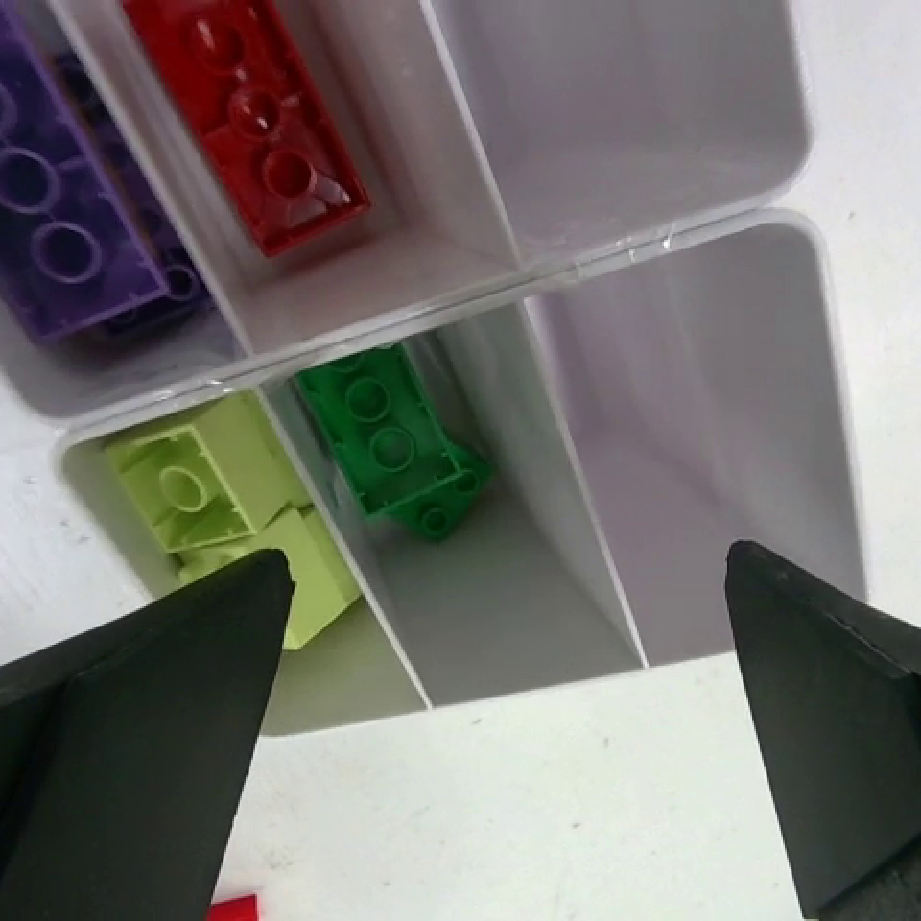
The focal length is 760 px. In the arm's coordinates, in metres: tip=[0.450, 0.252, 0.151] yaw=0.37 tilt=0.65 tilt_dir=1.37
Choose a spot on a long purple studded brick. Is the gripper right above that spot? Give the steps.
Long purple studded brick: pixel (31, 192)
Going straight down, the gripper lands at: (408, 444)
Gap right in the picture: about -0.081 m
Gap up in the picture: about 0.070 m
Picture right, in the arm's axes = (cos(yaw), sin(yaw)) = (cos(0.37), sin(0.37)) = (0.932, 0.362)
Picture up, in the arm's axes = (-sin(yaw), cos(yaw)) = (-0.362, 0.932)
Move = gap right * picture right + gap up * picture up = -0.081 * (0.932, 0.362) + 0.070 * (-0.362, 0.932) = (-0.101, 0.036) m
Goal = tip + move = (0.450, 0.252) + (-0.101, 0.036) = (0.349, 0.288) m
Length of the move = sqrt((-0.101)^2 + 0.036^2) = 0.107 m
Lined up (within 0.02 m)? 0.107 >= 0.02, so no
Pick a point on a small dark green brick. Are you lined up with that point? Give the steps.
Small dark green brick: pixel (386, 442)
Going straight down, the gripper lands at: (408, 444)
Gap right in the picture: about -0.006 m
Gap up in the picture: about 0.000 m
Picture right, in the arm's axes = (cos(yaw), sin(yaw)) = (cos(0.37), sin(0.37)) = (0.932, 0.362)
Picture up, in the arm's axes = (-sin(yaw), cos(yaw)) = (-0.362, 0.932)
Move = gap right * picture right + gap up * picture up = -0.006 * (0.932, 0.362) + 0.000 * (-0.362, 0.932) = (-0.006, -0.002) m
Goal = tip + move = (0.450, 0.252) + (-0.006, -0.002) = (0.444, 0.250) m
Length of the move = sqrt((-0.006)^2 + (-0.002)^2) = 0.006 m
Lined up (within 0.02 m)? 0.006 < 0.02, so yes
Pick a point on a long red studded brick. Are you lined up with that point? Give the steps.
Long red studded brick: pixel (263, 125)
Going straight down, the gripper lands at: (408, 444)
Gap right in the picture: about -0.030 m
Gap up in the picture: about 0.086 m
Picture right, in the arm's axes = (cos(yaw), sin(yaw)) = (cos(0.37), sin(0.37)) = (0.932, 0.362)
Picture up, in the arm's axes = (-sin(yaw), cos(yaw)) = (-0.362, 0.932)
Move = gap right * picture right + gap up * picture up = -0.030 * (0.932, 0.362) + 0.086 * (-0.362, 0.932) = (-0.059, 0.069) m
Goal = tip + move = (0.450, 0.252) + (-0.059, 0.069) = (0.391, 0.321) m
Length of the move = sqrt((-0.059)^2 + 0.069^2) = 0.091 m
Lined up (within 0.02 m)? 0.091 >= 0.02, so no
